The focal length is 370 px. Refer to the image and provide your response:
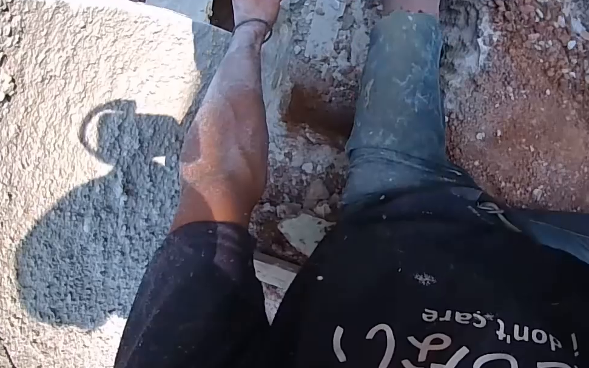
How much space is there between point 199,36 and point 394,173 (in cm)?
29.5

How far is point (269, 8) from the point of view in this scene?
0.475 meters

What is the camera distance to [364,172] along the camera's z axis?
1.564ft

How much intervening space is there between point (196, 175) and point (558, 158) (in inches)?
21.11

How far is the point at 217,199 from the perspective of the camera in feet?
0.876

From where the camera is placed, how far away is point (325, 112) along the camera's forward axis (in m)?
1.118

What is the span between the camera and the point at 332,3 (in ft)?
3.442

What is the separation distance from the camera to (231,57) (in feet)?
1.367

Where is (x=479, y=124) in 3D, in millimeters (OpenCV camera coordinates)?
(297, -99, 546)

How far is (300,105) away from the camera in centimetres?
112.9

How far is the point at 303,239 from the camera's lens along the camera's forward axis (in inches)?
24.03

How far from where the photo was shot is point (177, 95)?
16.63 inches

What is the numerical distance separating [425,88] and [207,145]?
12.22 inches

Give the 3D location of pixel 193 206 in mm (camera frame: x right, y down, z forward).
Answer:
(-75, 16, 266)

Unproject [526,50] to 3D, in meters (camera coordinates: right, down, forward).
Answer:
(0.371, -0.227, 0.497)
